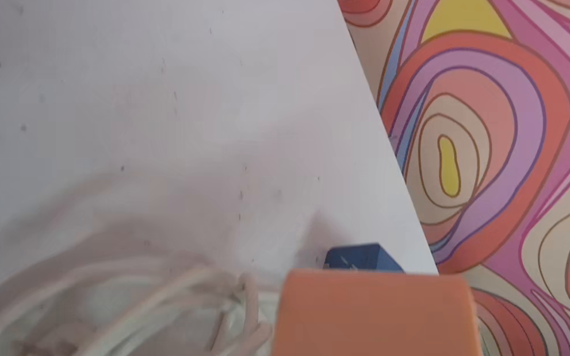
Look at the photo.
Weighing the spot at <221, 131> against the spot at <329, 211> for camera distance, the nearer is the spot at <221, 131>.
Relative to the camera, the spot at <204, 325> sits at a depth of 0.28 meters.
The spot at <130, 285> lies at roughly 0.25 meters from the camera.
